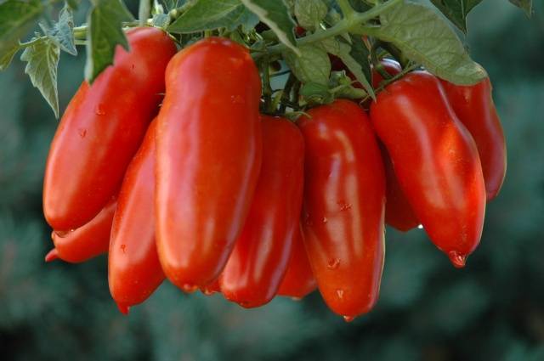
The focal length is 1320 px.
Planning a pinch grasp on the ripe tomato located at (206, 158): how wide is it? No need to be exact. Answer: about 4 centimeters
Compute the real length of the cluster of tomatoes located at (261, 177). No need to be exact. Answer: about 21 centimeters
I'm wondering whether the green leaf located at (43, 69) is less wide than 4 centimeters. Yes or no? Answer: yes
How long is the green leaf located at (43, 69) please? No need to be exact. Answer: about 4 centimeters
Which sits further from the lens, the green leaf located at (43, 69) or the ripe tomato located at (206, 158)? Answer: the green leaf
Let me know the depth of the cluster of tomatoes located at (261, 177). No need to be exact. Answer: about 62 centimeters
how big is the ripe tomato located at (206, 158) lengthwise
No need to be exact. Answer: about 11 centimeters
